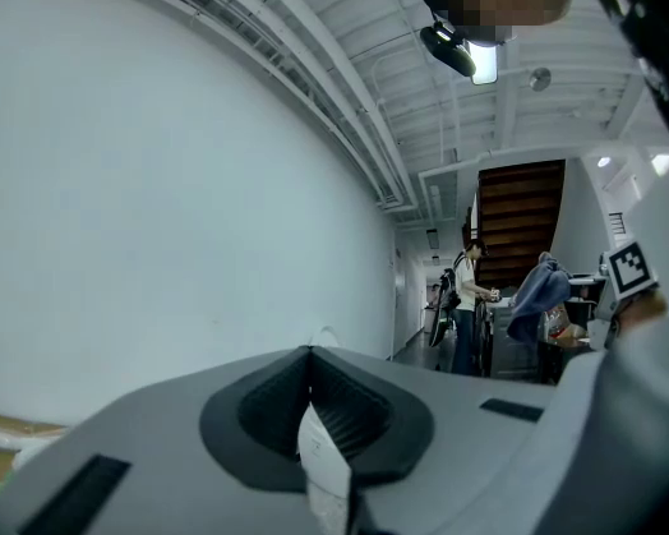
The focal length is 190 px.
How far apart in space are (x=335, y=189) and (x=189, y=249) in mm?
1267

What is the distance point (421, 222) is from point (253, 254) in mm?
3226

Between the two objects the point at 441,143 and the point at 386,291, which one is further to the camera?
the point at 386,291

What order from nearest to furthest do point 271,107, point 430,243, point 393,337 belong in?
point 271,107 < point 393,337 < point 430,243

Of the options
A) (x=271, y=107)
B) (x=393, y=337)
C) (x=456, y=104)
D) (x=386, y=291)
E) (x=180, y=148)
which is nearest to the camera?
(x=180, y=148)

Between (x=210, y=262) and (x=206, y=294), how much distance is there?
0.128m

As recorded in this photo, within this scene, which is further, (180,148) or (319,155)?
(319,155)

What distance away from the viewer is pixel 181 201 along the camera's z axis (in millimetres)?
554

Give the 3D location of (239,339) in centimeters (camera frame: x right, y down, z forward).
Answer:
(-40.8, 32.4, 76.1)

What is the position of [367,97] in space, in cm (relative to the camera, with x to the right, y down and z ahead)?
(26.7, -115.1, 105.2)

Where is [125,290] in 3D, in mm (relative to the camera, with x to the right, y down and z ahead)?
(-638, 89, 393)

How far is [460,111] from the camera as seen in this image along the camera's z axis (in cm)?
133.8

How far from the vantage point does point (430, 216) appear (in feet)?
9.527

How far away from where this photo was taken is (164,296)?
1.648ft

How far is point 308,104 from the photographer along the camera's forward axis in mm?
1060

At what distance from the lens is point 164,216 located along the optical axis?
50.1 centimetres

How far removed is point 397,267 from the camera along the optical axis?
3.254 meters

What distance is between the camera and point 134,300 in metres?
0.417

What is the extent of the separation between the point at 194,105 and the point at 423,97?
68.42 inches

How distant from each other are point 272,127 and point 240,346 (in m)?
1.233

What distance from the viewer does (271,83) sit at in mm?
933

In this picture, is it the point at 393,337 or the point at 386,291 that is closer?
the point at 386,291

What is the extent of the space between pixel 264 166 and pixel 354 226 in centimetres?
110.0
